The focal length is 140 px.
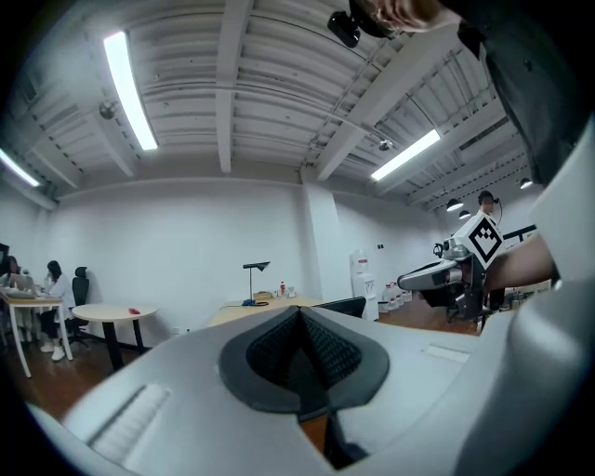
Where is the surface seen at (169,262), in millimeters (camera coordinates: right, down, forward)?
(-1830, 385, 1574)

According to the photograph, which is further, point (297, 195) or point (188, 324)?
point (297, 195)

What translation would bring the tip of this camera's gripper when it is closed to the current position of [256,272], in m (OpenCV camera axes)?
(-0.626, 0.505, 1.911)

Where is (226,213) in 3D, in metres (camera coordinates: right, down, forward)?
(-1.118, -0.358, 2.053)

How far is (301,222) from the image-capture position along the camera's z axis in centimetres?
249.6

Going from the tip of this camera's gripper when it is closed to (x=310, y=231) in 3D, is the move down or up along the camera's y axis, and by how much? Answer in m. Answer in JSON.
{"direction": "up", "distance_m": 0.122}

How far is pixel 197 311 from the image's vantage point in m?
1.568

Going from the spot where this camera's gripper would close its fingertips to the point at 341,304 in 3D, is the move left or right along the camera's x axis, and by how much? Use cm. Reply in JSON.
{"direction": "right", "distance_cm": 14.6}

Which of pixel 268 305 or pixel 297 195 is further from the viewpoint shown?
pixel 297 195

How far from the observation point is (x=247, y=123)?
62.88 inches

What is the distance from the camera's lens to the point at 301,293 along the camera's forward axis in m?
2.181

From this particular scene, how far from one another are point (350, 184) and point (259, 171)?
213.8 centimetres

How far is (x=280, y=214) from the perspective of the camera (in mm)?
2386

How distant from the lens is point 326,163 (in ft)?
7.205

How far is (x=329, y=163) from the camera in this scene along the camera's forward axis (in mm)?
2129

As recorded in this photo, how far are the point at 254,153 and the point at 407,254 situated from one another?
4.691m

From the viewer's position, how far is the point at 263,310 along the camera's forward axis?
1.260m

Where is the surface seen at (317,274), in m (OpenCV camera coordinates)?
(0.322, 0.613, 2.139)

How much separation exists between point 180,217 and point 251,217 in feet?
3.693

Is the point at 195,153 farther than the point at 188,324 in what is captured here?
Yes

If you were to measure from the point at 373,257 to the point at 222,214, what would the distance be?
10.334ft

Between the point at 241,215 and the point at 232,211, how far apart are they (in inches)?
5.84

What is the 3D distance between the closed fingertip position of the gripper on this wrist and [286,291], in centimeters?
199.2

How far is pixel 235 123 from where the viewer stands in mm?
1549

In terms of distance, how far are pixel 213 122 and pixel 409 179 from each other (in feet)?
15.589
